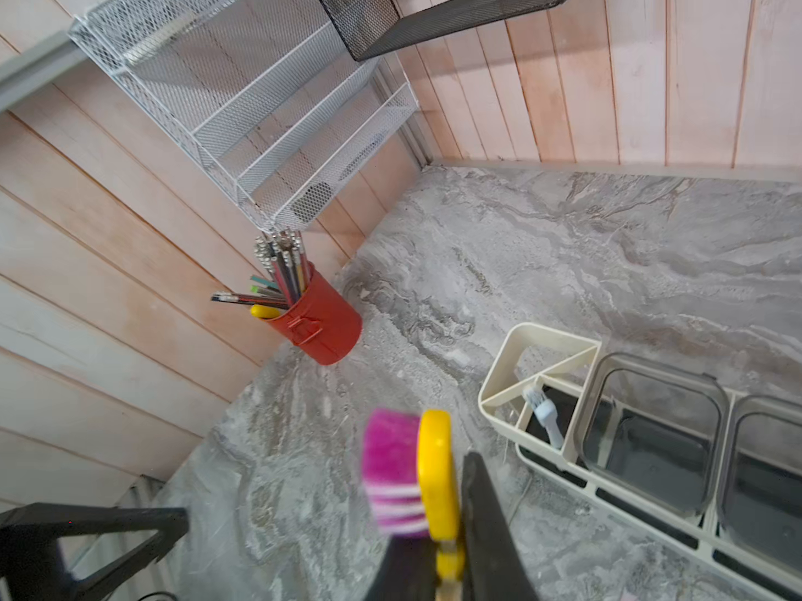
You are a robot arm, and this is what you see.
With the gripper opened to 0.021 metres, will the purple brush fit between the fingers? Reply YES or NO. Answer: YES
